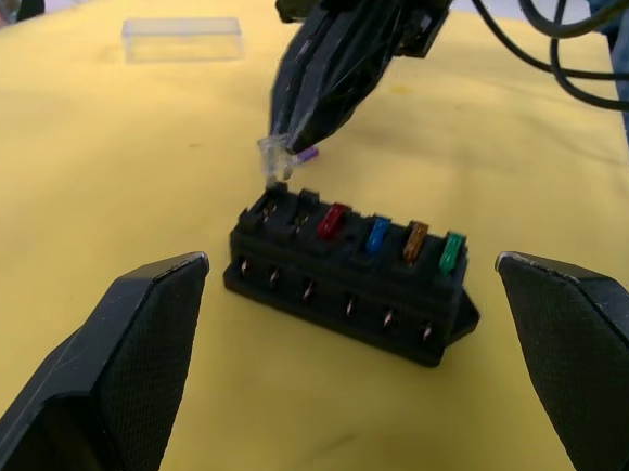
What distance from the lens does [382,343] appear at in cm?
16.7

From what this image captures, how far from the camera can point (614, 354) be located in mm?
63

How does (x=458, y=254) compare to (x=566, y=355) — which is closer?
(x=566, y=355)

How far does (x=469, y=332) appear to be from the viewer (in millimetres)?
174

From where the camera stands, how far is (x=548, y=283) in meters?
0.08

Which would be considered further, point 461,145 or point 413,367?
point 461,145

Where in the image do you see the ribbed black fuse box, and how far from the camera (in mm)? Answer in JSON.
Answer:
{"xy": [351, 272], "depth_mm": 162}

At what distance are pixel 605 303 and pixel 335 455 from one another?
10.3 centimetres

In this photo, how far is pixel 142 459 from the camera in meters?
0.07

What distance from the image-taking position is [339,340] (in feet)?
0.59

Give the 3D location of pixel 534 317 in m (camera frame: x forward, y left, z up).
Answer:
(0.088, -0.045, -0.017)

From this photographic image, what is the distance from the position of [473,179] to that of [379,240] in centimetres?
12.2

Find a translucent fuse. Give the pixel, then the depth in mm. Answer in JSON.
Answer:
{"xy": [278, 158], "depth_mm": 158}

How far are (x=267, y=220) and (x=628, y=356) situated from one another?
0.14 meters

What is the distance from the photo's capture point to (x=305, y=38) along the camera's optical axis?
6.54 inches

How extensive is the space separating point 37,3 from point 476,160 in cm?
46.0

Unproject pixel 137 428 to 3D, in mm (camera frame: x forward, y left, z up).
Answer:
(67, 28, -30)

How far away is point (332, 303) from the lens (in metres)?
0.17

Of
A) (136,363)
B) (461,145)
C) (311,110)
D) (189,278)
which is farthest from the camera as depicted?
(461,145)
